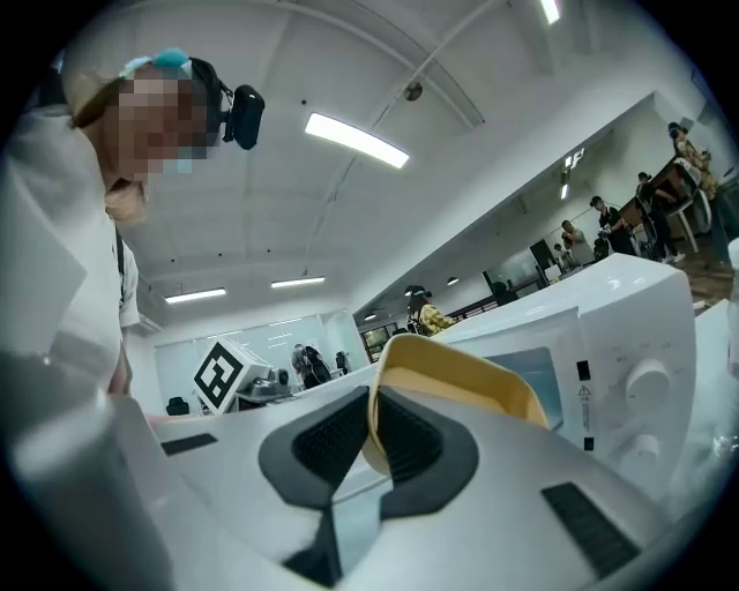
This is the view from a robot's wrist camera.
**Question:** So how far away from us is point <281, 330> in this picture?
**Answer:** 403 cm

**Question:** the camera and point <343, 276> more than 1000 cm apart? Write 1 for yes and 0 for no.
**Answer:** 0

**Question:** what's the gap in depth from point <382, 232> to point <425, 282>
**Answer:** 157 cm

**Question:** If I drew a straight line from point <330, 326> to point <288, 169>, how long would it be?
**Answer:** 386 cm

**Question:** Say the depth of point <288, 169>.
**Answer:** 212 cm

